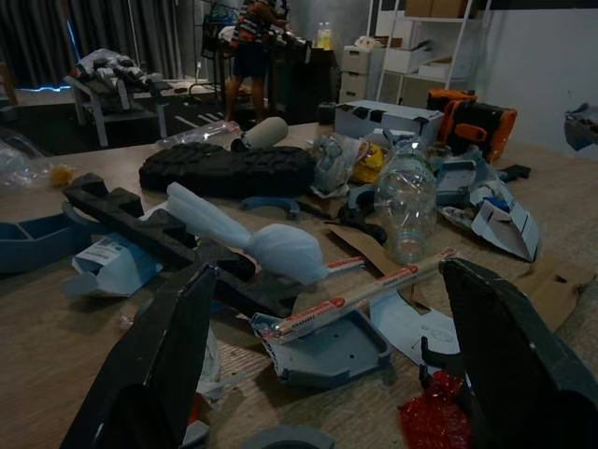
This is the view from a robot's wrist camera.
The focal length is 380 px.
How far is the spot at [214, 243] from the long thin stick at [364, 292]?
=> 11.8 centimetres
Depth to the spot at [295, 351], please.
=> 22.5 centimetres
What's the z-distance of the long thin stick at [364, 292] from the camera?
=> 26.9 centimetres
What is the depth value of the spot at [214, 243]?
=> 28.9 centimetres
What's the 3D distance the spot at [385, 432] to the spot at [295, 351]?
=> 6.5 centimetres
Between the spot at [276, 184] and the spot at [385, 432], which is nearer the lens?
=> the spot at [385, 432]
